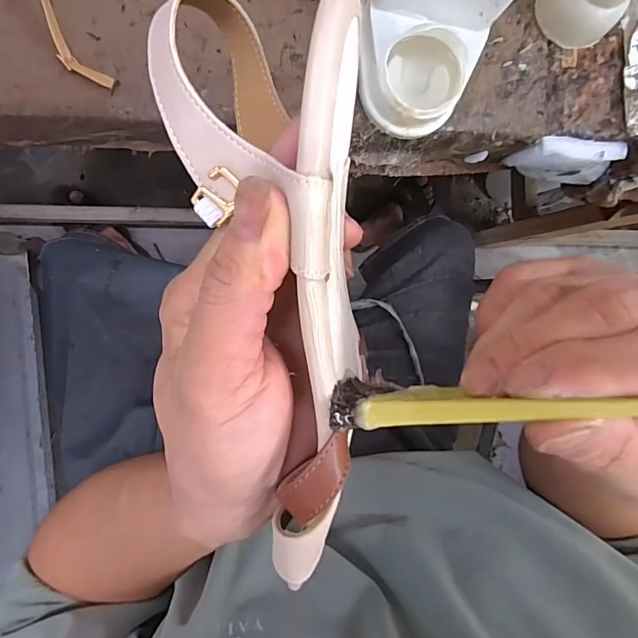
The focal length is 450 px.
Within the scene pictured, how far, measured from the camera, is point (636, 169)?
0.448 metres

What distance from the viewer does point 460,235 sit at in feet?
2.036

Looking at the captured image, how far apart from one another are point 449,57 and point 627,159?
0.209 meters

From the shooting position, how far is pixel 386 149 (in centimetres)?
43.6

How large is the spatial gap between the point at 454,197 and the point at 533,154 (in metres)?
0.708

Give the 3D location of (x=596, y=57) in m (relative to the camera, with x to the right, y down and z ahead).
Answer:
(0.254, -0.246, 0.412)

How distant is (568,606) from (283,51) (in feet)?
1.375

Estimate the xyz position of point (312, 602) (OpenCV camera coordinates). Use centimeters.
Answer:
(-0.6, 15.0, 26.7)

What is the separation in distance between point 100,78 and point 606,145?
0.449 meters

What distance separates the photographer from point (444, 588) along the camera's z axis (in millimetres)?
271

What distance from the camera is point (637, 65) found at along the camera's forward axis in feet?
1.357

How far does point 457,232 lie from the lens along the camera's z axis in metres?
0.622

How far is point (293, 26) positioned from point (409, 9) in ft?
0.320

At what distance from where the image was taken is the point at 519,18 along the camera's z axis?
0.399 meters

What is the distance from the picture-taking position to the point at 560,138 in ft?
1.349

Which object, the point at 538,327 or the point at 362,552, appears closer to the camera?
the point at 538,327

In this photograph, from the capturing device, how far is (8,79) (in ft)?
1.067

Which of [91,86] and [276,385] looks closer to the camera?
[276,385]

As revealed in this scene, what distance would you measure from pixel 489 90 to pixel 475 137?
41 millimetres

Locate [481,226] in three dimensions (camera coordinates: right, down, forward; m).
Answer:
(0.402, -0.248, 1.152)

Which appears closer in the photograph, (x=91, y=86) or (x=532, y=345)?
(x=532, y=345)
